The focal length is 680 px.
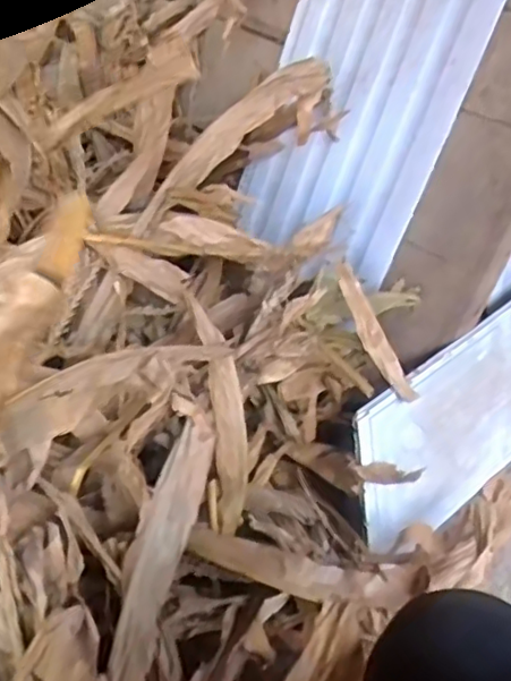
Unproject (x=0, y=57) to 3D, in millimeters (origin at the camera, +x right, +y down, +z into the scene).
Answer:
(-228, -254, 606)

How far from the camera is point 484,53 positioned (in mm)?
792

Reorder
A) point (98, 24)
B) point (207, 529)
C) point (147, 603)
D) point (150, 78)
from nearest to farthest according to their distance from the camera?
point (150, 78), point (147, 603), point (207, 529), point (98, 24)

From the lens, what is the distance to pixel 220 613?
772 millimetres

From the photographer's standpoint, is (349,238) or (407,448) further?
(349,238)

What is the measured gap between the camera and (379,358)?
0.83 metres

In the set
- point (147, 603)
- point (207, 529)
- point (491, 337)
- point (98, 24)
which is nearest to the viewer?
point (147, 603)

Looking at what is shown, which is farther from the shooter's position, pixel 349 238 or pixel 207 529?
pixel 349 238

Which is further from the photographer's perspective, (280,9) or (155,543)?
(280,9)

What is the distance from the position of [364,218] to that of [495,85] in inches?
9.39

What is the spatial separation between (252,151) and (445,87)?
1.096 feet

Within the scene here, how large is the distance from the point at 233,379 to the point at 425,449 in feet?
0.98

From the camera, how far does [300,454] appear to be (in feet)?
2.98

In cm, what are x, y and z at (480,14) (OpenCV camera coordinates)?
(26.6, -38.5, 78.5)

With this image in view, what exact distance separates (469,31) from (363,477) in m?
0.55

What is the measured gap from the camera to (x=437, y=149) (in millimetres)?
862

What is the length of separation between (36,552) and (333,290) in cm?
44.8

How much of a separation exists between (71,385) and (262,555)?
0.31 meters

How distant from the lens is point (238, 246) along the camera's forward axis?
0.79 m

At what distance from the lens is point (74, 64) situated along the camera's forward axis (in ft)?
3.71

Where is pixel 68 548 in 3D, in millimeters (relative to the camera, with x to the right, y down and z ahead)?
(-182, 203, 673)

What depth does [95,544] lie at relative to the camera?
69.6 centimetres

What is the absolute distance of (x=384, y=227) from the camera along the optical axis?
0.92 meters
